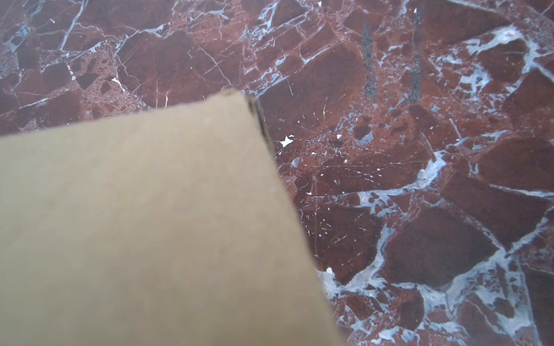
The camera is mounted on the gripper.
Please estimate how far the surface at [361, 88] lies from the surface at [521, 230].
0.174 meters

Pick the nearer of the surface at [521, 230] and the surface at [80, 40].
The surface at [521, 230]

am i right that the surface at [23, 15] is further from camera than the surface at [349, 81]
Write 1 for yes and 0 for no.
1

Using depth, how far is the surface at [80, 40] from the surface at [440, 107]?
0.445 meters

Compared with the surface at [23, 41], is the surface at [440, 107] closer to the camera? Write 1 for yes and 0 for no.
1

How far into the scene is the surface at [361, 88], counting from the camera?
0.245 meters

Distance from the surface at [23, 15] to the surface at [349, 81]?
0.480 meters

